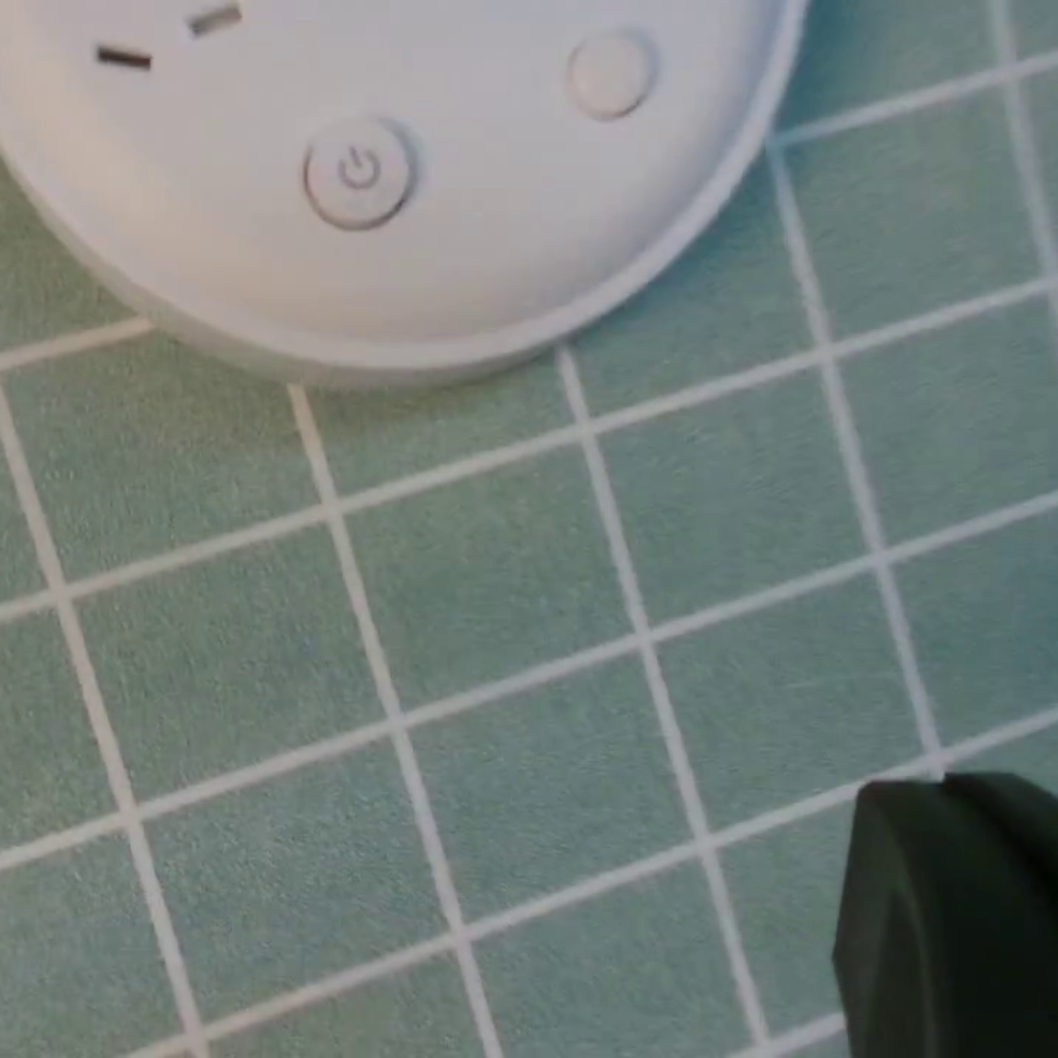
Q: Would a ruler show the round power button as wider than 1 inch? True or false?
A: False
